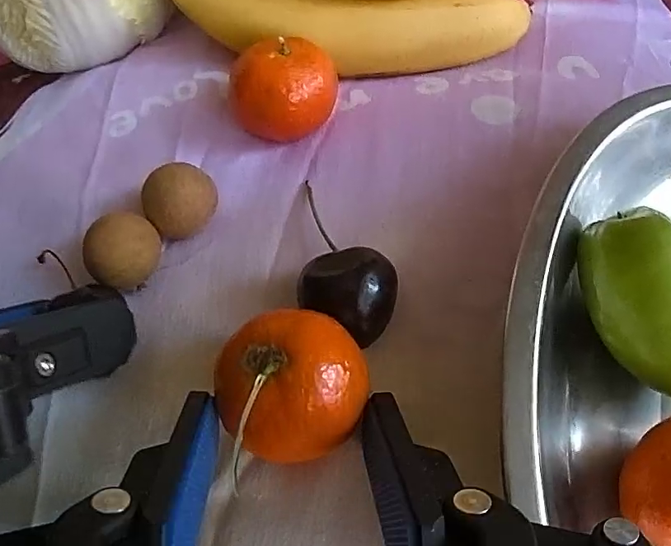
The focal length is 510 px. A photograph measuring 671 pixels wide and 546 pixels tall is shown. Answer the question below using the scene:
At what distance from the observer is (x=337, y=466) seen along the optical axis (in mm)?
124

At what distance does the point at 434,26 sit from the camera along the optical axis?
0.191 meters

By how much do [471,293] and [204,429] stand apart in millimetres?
86

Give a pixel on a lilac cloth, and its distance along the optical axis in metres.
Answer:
[439, 153], 0.174 metres

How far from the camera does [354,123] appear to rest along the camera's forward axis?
0.611ft

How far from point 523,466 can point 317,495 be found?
5.3 centimetres

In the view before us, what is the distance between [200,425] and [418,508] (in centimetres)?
4.8

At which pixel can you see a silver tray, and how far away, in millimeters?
(538, 351), 107 millimeters

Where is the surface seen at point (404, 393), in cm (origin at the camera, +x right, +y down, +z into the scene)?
(1.9, 3.2, 13.3)

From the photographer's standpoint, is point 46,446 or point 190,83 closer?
point 46,446

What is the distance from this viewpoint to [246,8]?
186 mm

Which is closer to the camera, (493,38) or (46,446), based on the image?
(46,446)

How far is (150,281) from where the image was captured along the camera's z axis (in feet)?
0.513

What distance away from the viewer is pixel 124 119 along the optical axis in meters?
0.194

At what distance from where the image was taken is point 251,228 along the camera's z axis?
0.540 ft

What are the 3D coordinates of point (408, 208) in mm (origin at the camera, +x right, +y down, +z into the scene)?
(24, -21, 164)

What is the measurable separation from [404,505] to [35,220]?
0.557ft

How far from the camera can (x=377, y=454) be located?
102 mm

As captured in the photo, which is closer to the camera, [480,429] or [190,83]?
[480,429]
